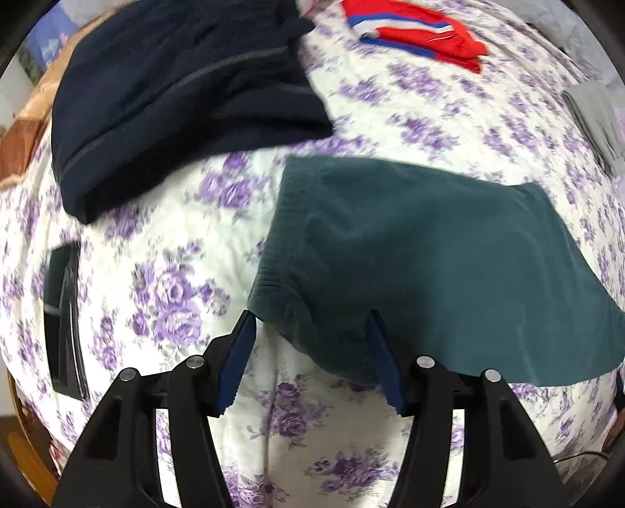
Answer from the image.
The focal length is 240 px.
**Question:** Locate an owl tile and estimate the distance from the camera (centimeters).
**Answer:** No owl tile in view

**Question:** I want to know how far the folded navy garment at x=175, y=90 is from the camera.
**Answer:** Approx. 10.1 cm

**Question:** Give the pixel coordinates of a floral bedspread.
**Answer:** x=164, y=250

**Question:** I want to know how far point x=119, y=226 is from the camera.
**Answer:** Approx. 15.1 cm

